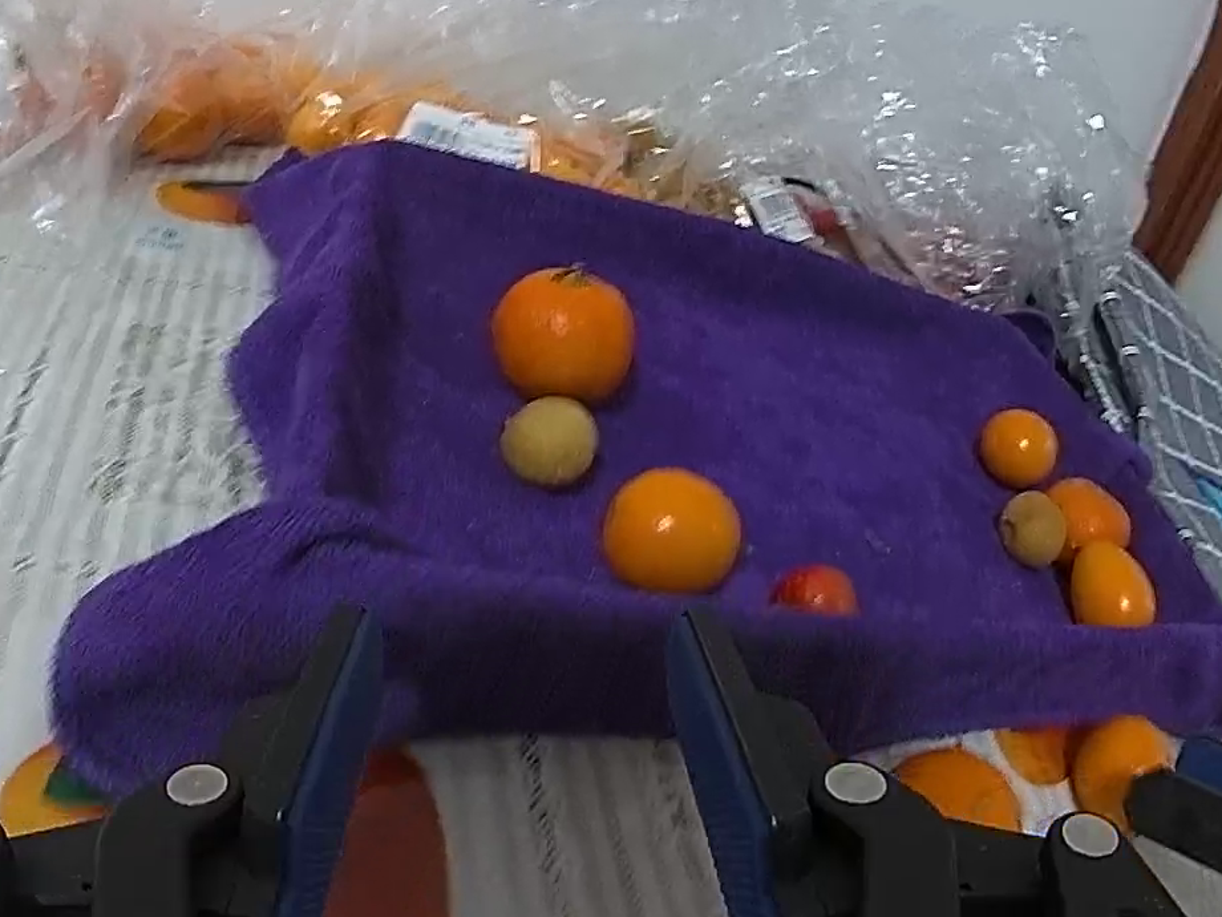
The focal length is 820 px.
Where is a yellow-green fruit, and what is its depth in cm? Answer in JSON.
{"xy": [549, 441], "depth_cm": 21.0}
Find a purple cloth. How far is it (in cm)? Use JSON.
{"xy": [837, 394], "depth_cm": 31.4}
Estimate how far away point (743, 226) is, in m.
0.331
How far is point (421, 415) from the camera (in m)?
0.228
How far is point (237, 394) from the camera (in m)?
0.192
